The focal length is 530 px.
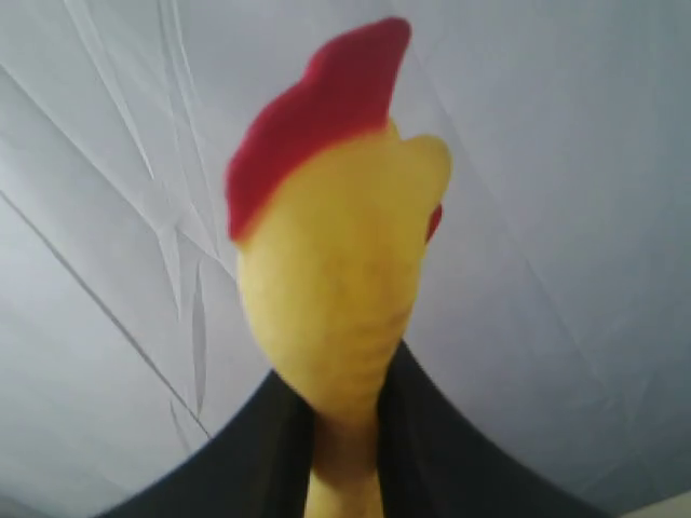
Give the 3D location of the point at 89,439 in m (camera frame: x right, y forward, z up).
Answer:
(-0.295, 0.622, -0.236)

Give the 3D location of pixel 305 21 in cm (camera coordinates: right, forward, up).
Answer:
(-3.0, 40.5, 16.3)

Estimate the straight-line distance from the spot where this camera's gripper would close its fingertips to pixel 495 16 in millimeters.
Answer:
359

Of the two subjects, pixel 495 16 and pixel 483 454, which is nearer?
pixel 483 454

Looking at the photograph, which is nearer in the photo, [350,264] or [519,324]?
[350,264]

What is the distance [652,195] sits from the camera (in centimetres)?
45.9

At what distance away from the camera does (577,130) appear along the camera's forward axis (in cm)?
43.6

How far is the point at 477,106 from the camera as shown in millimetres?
430

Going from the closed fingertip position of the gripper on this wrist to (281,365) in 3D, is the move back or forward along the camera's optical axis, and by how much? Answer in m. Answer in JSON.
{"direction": "back", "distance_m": 0.032}

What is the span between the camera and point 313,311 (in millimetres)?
83

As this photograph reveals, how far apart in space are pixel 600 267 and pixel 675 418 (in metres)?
0.212

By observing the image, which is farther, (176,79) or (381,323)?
(176,79)

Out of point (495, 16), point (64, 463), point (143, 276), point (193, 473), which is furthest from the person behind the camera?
point (64, 463)

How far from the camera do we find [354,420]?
93 mm

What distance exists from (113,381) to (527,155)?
18.74 inches

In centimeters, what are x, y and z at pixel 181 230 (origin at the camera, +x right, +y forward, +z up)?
(-14.9, 49.1, 0.5)

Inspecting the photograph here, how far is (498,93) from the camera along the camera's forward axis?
1.392 ft

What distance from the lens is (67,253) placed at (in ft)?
1.650

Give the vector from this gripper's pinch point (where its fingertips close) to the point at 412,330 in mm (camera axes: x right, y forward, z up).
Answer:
(70, 414, -63)

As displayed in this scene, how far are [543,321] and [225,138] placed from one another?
34.5cm

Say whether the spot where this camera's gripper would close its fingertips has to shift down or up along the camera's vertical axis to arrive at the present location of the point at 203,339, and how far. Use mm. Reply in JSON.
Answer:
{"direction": "down", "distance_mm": 74}

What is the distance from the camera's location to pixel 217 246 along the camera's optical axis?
498mm

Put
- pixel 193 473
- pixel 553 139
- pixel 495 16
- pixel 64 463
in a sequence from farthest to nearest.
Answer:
1. pixel 64 463
2. pixel 553 139
3. pixel 495 16
4. pixel 193 473

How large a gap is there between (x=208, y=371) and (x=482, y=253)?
1.010ft

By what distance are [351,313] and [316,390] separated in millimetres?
15

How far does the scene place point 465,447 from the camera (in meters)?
0.074

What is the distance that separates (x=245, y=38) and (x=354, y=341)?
37.5cm
